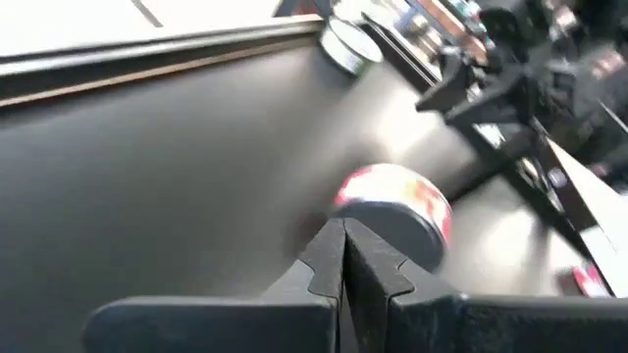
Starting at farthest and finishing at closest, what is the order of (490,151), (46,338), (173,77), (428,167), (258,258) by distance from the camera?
(490,151), (428,167), (173,77), (258,258), (46,338)

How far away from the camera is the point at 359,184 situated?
219mm

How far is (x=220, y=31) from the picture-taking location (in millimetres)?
309

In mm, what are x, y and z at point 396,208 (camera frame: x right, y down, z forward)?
(49, 18, 194)

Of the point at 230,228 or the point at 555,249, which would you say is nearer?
the point at 230,228

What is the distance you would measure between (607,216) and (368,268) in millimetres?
180

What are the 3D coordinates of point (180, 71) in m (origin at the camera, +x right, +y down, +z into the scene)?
(-0.115, -0.091, 0.267)

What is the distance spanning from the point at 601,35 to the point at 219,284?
41.1 centimetres

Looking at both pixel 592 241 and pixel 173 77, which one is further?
pixel 173 77

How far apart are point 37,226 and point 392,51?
0.570m

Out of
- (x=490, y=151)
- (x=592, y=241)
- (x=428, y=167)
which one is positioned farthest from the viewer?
(x=490, y=151)

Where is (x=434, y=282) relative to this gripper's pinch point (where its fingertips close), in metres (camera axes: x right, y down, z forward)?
(0.013, 0.001, -0.047)

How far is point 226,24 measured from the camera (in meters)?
0.321

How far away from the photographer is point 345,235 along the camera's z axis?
0.088m

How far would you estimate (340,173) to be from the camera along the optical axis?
309 mm

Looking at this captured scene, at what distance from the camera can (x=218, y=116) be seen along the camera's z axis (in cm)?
26.2

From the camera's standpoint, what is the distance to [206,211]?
209 mm

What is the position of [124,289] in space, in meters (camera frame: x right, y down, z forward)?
(-0.097, 0.056, 0.160)

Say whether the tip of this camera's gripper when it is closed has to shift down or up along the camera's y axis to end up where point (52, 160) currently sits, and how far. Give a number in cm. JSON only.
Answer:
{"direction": "up", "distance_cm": 3.0}

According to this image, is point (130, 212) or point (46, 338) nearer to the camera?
point (46, 338)

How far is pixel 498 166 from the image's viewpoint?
57.3 cm

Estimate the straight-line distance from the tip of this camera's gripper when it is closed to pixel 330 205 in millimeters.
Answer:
167

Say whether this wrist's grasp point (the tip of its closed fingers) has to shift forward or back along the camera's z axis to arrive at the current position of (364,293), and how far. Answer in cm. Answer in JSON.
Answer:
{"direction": "back", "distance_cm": 3.5}

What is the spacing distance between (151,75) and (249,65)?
10.5 centimetres

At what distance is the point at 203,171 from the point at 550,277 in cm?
47.7

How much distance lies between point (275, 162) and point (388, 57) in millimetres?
403

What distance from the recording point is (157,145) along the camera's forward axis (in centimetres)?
21.6
